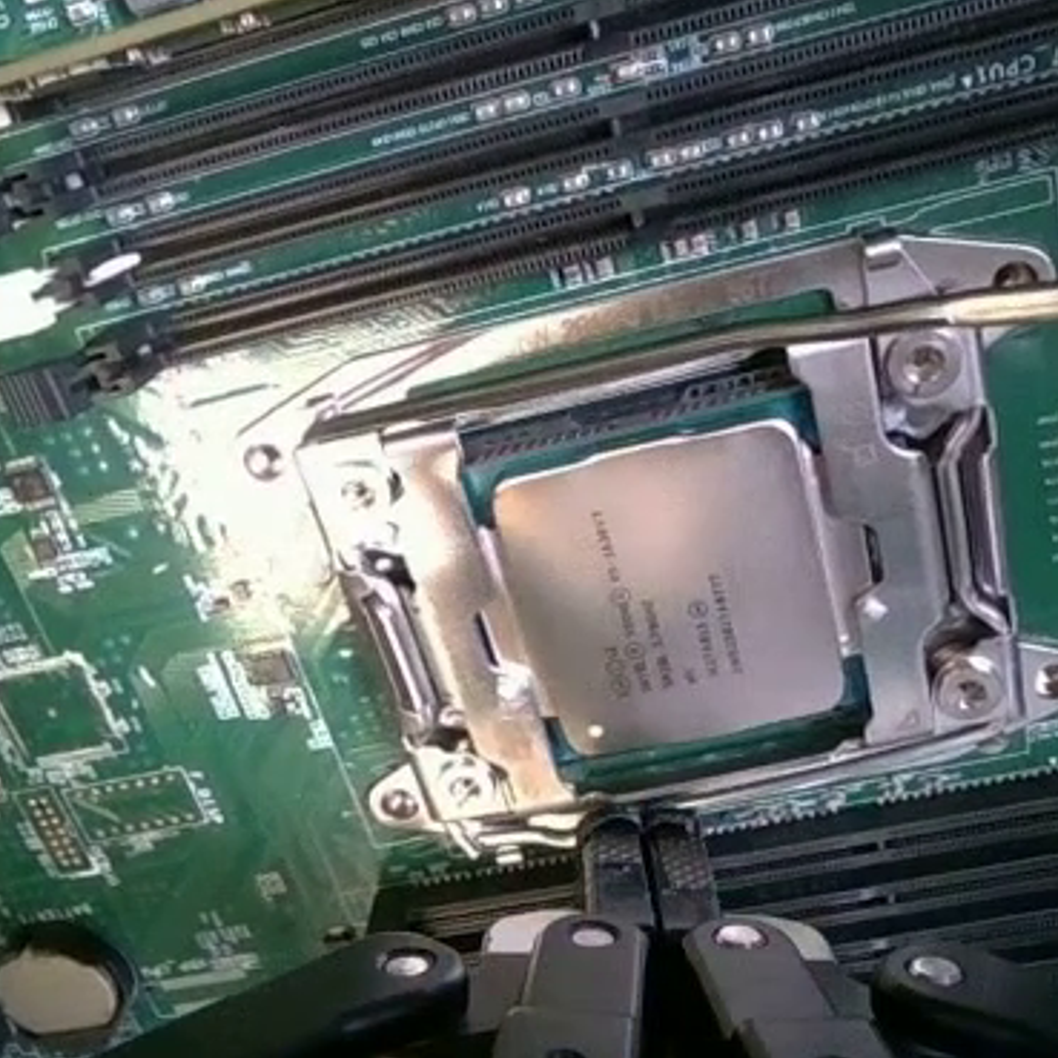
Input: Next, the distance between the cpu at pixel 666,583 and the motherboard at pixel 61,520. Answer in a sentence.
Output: distance from the cpu at pixel 666,583 to the motherboard at pixel 61,520 is roughly 81 millimeters
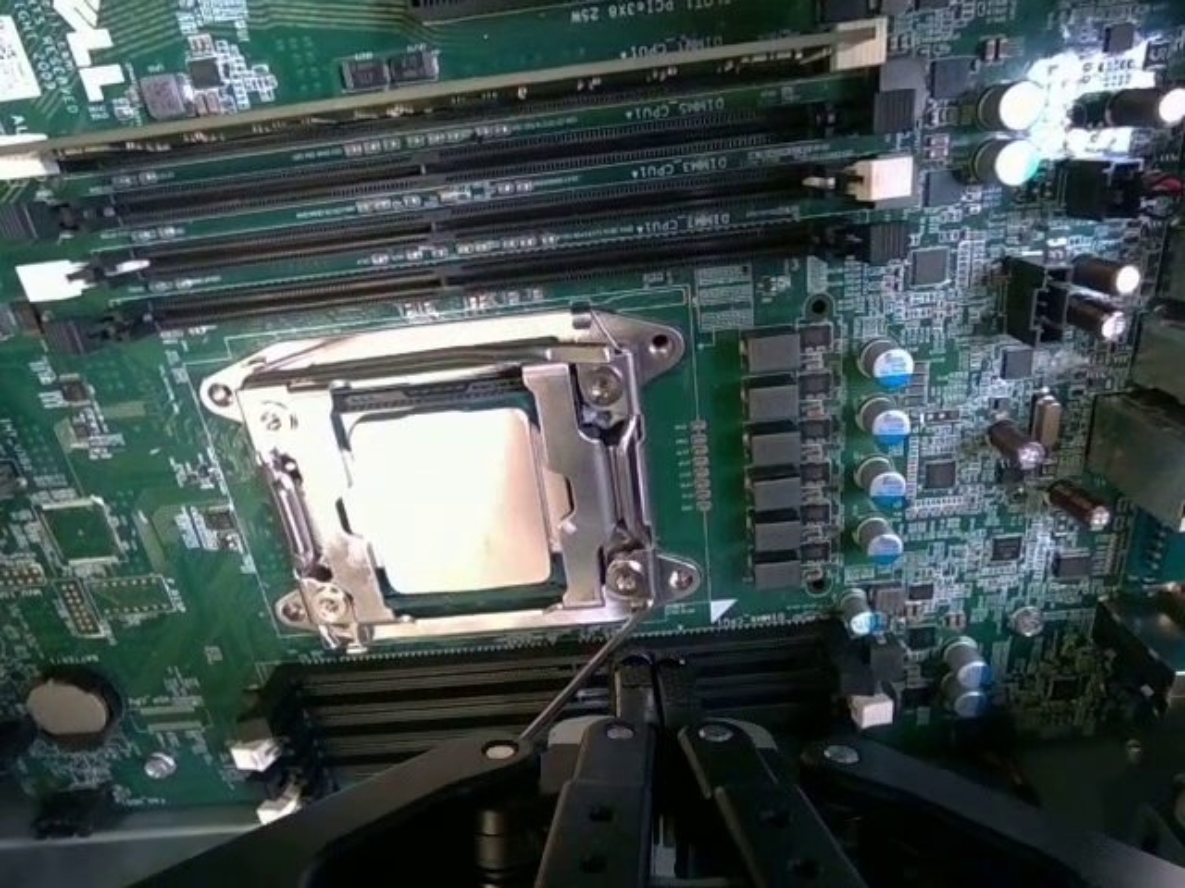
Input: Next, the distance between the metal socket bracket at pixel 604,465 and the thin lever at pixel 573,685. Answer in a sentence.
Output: distance from the metal socket bracket at pixel 604,465 to the thin lever at pixel 573,685 is roughly 59 millimeters
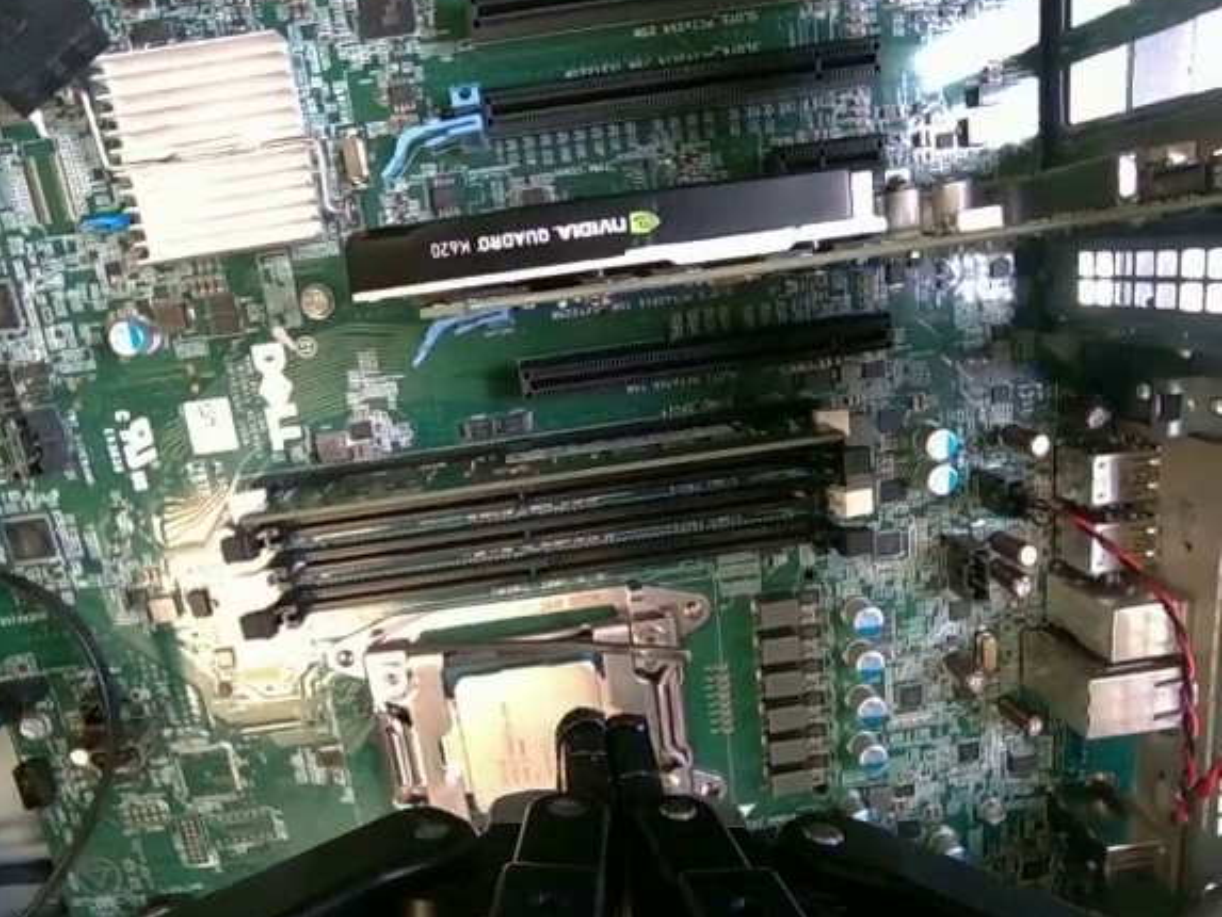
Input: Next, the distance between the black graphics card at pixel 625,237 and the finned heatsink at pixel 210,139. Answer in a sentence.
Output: distance from the black graphics card at pixel 625,237 to the finned heatsink at pixel 210,139 is roughly 107 millimeters
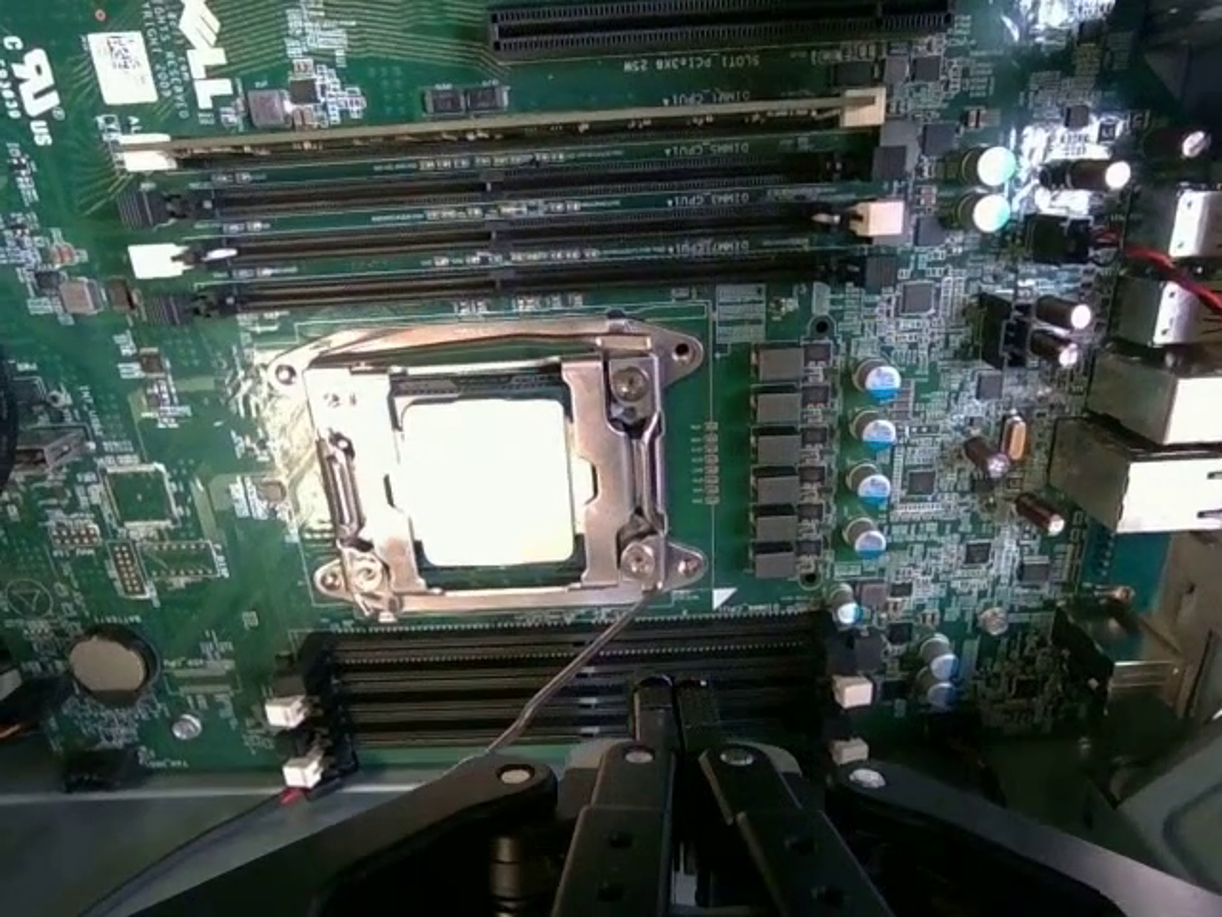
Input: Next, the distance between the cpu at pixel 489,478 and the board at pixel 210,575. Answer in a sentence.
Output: distance from the cpu at pixel 489,478 to the board at pixel 210,575 is roughly 84 millimeters
